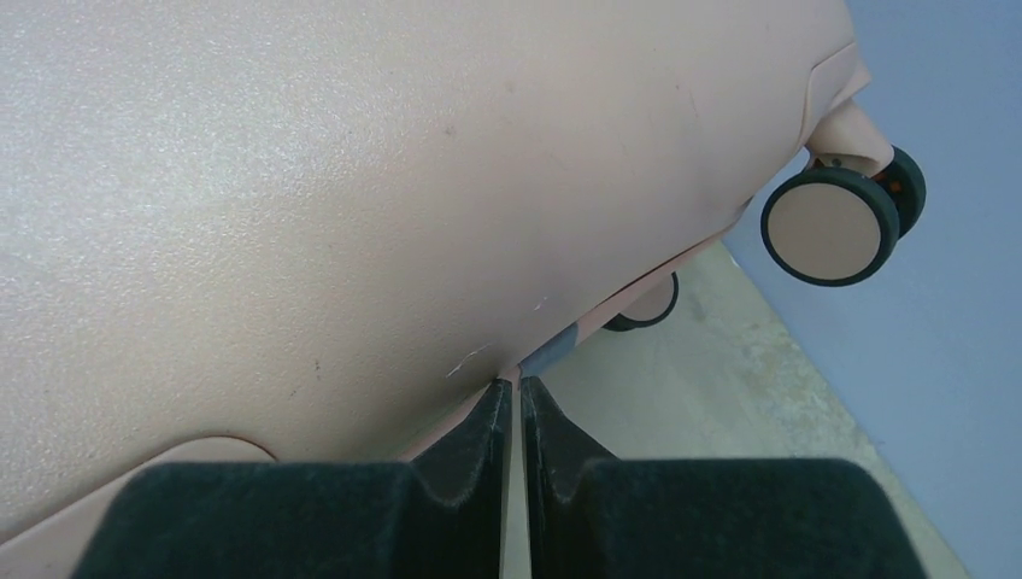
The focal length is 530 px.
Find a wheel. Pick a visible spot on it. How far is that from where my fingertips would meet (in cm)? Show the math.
Where the fingertips would meet: pixel (514, 390), depth ~ 14.8 cm
Wheel: pixel (828, 220), depth ~ 20.0 cm
Forward = object depth - fingertip depth = 20.0 - 14.8 = 5.2 cm
Right of the fingertips ~ 12.1 cm
Down from the fingertips ~ -5.6 cm
Total distance = sqrt(forward**2 + right**2 + down**2) = sqrt(5.2**2 + 12.1**2 + (-5.6)**2) = 14.3 cm
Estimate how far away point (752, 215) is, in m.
0.420
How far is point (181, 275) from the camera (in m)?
0.087
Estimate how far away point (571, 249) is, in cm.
13.7
